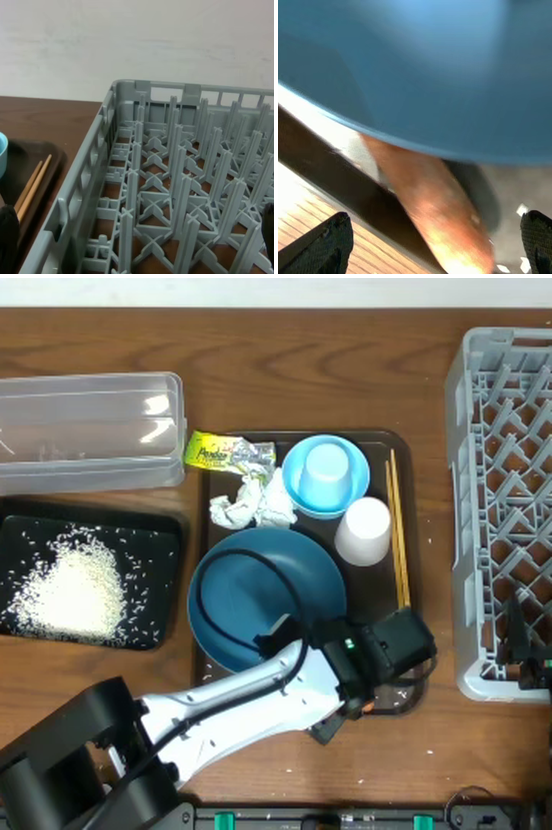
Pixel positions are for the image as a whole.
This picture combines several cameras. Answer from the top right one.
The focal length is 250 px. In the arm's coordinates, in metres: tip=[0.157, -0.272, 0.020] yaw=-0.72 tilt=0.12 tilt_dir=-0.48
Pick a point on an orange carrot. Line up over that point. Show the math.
Orange carrot: at (438, 205)
Spot straight below the gripper: (431, 214)
Gap right in the picture ≈ 0.003 m
Gap up in the picture ≈ 0.004 m
Picture right, in the arm's axes = (cos(yaw), sin(yaw)) = (cos(-0.72), sin(-0.72)) = (0.752, -0.659)
Picture up, in the arm's axes = (-sin(yaw), cos(yaw)) = (0.659, 0.752)
Move = gap right × picture right + gap up × picture up = 0.003 × (0.752, -0.659) + 0.004 × (0.659, 0.752) = (0.005, 0.001) m
New position = tip + move = (0.157, -0.272) + (0.005, 0.001) = (0.162, -0.271) m
Distance to move = √(0.005² + 0.001²) = 0.005 m
Lined up to begin with (within 0.02 m)? 0.005 < 0.02, so yes
